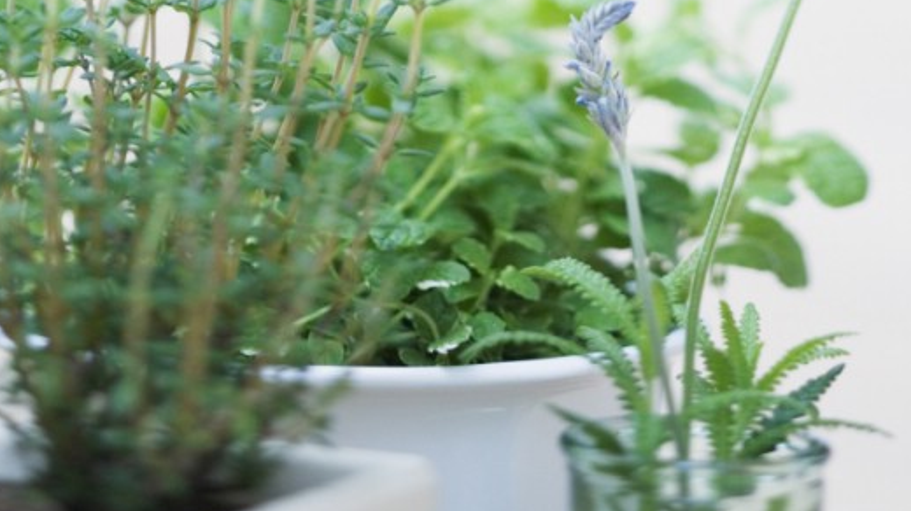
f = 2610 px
Am I right that the lavender flower bud at 600,69 is wider than 0.03m? Answer in JSON. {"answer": false}
What is the real-world size of the lavender flower bud at 600,69 at its longest? Give it in m. Answer in JSON. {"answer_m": 0.035}
Range to the lavender sprig at 615,128? Give it in m. Answer in JSON. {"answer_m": 0.619}
The length of the glass jar rim at 666,459 is what? Give it in m. Answer in JSON. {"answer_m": 0.061}
